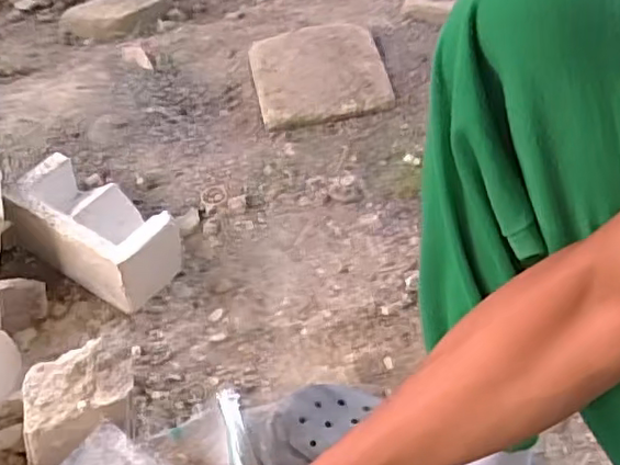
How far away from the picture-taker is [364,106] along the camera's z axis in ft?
3.16

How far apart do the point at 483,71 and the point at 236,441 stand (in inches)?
17.14

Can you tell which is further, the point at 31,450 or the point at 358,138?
the point at 358,138

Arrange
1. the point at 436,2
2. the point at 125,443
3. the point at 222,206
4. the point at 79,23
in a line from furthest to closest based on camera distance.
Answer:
the point at 79,23 → the point at 436,2 → the point at 222,206 → the point at 125,443

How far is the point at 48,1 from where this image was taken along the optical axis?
1.57 metres

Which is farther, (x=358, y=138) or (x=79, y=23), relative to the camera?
(x=79, y=23)

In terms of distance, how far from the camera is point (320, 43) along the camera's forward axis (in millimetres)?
1016

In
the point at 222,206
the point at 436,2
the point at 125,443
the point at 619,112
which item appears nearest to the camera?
the point at 619,112

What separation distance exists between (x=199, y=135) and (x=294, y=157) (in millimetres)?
159

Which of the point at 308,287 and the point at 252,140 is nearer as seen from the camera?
the point at 308,287

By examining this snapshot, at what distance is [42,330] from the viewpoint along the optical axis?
76.1 centimetres

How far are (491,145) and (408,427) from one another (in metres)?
0.18

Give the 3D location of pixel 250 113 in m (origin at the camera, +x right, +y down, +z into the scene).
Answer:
(-0.090, -0.181, 0.992)

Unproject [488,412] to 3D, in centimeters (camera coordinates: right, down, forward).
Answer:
(10.3, 10.5, 38.5)

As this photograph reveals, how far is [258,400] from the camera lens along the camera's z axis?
0.71 meters

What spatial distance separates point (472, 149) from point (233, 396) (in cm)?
39.4

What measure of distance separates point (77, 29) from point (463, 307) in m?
1.23

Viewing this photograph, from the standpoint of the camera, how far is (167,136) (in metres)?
0.99

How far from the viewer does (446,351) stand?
0.40 meters

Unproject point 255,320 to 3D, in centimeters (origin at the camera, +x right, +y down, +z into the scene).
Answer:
(-6.6, 10.6, 78.5)

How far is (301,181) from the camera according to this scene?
916mm

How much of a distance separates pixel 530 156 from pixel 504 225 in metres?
0.05

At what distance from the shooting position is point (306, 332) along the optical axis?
77.1 centimetres
